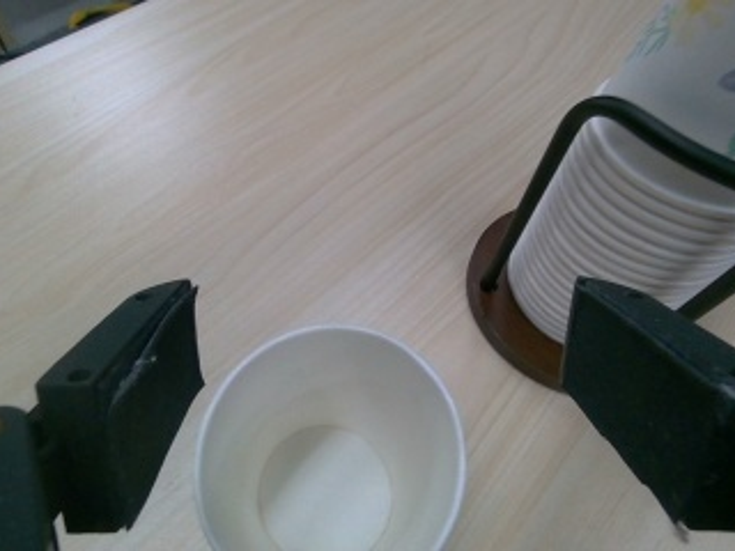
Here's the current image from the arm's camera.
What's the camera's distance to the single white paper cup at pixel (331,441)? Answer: 21.0cm
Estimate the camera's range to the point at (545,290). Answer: 21.9cm
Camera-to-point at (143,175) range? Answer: 27.7cm
